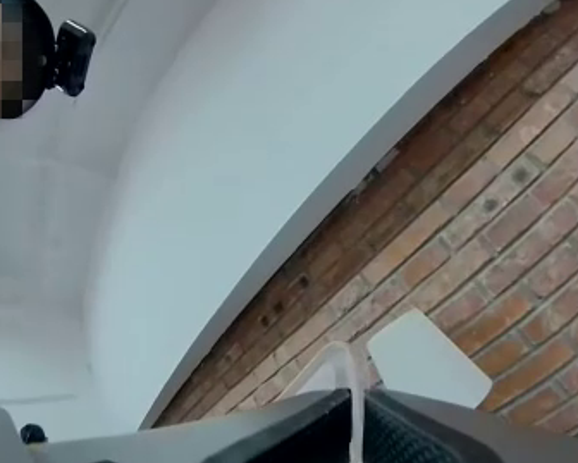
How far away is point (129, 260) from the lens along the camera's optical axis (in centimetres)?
134.1

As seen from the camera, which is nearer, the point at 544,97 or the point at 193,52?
the point at 544,97

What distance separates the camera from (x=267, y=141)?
67.4 cm

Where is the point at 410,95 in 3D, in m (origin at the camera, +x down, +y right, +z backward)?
(-0.267, 0.216, -0.440)

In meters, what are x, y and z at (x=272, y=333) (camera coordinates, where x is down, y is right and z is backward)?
(0.295, -0.056, -0.742)

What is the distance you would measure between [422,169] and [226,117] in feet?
2.114

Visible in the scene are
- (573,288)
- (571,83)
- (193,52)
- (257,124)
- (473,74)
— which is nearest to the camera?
(573,288)

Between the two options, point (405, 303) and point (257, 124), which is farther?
point (257, 124)

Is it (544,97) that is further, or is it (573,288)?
(544,97)

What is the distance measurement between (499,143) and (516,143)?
0.036m

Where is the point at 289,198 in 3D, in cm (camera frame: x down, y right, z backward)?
(-7.1, 0.1, -57.8)

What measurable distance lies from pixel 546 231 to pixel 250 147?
28.36 inches

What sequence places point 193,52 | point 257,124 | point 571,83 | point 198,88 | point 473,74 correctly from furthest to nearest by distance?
point 193,52, point 198,88, point 257,124, point 473,74, point 571,83

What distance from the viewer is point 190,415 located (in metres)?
1.041

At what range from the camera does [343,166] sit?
1.698ft

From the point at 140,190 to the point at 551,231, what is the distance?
5.450 feet

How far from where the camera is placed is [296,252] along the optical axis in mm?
727

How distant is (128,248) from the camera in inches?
54.74

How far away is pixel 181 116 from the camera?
1.170 m

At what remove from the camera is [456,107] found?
0.489 meters

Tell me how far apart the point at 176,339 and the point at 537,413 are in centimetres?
103.2

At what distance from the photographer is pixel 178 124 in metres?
1.169

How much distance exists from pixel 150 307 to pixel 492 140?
4.219 feet
